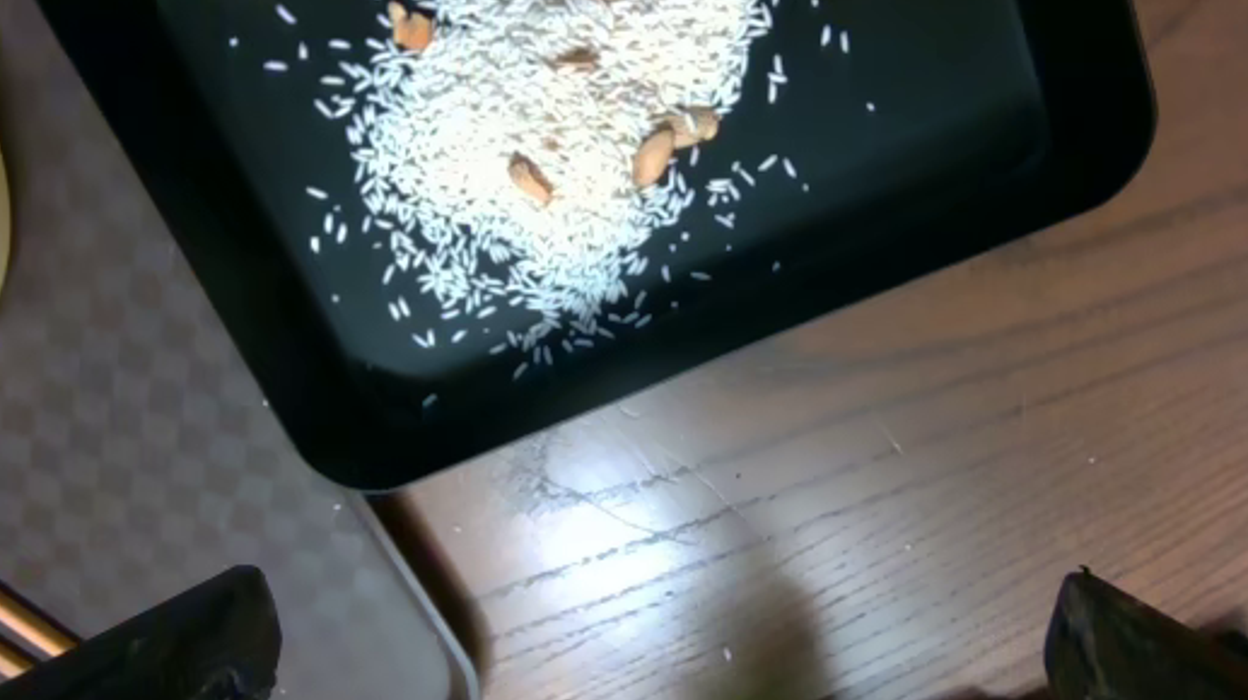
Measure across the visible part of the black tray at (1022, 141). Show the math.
Real size ≈ 27.4 cm
Opposite edges: (158, 207), (1089, 207)
Size in the image = 1089 − 158 = 931 px
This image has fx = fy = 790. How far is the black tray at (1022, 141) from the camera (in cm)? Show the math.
Depth = focal length × real size ÷ size in the image = 790 × 27.4 ÷ 931 = 23.3 cm
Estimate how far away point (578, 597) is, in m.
0.305
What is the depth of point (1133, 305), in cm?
27.4
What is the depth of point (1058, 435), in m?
0.288
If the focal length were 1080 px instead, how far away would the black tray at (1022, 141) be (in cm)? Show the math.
Depth = focal length × real size ÷ size in the image = 1080 × 27.4 ÷ 931 = 31.8 cm
